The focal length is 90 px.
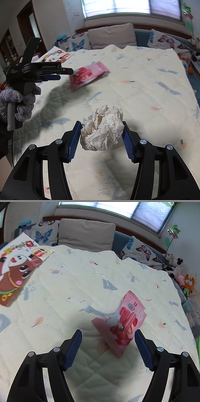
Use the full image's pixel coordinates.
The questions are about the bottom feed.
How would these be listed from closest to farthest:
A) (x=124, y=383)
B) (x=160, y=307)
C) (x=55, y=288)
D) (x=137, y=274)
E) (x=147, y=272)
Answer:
(x=124, y=383)
(x=55, y=288)
(x=160, y=307)
(x=137, y=274)
(x=147, y=272)

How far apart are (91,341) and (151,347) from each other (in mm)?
102

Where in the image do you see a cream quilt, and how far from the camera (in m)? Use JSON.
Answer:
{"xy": [64, 288], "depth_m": 0.205}

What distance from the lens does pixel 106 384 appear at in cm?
10.7

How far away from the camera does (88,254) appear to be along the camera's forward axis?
1.098ft

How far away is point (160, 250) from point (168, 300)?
1429mm

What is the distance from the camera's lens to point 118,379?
0.116 meters

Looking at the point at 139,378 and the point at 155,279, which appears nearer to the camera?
the point at 139,378

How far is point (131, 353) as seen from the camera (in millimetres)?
151

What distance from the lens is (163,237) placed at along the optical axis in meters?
1.178

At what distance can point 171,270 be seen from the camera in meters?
0.959

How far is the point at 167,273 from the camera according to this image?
0.441 meters

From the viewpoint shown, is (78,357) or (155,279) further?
(155,279)

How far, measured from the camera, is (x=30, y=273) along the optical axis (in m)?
0.203

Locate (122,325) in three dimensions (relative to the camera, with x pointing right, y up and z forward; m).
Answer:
(0.036, -0.038, 0.150)

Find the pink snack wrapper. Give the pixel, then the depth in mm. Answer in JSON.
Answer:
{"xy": [121, 322], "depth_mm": 150}

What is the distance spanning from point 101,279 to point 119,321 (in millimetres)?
146

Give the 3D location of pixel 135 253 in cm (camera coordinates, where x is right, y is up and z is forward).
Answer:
(38.0, 55.7, 91.0)

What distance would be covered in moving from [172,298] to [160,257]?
1.069 meters
